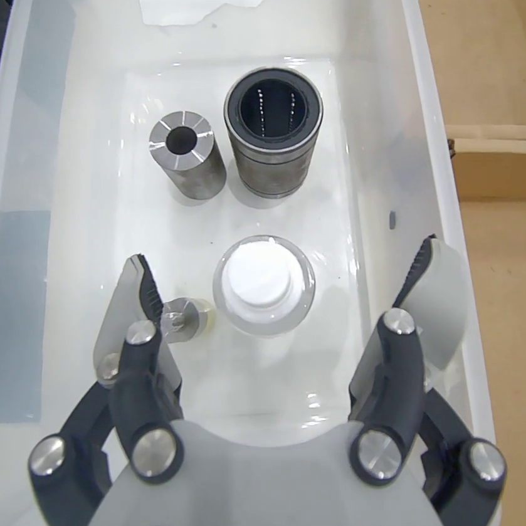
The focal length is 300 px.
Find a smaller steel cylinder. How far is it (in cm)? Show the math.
Position in the image: (183, 148)
Edges: (162, 118), (221, 189)
Apparent span = sqrt((221 - 162)**2 + (189 - 118)**2) = 92 px
Real span ~ 5.6 cm
Distance = focal length * real span / apparent span = 300 * 5.6 / 92 = 18.3 cm
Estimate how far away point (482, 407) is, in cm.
10.4
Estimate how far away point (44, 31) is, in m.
0.147
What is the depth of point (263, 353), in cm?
20.1
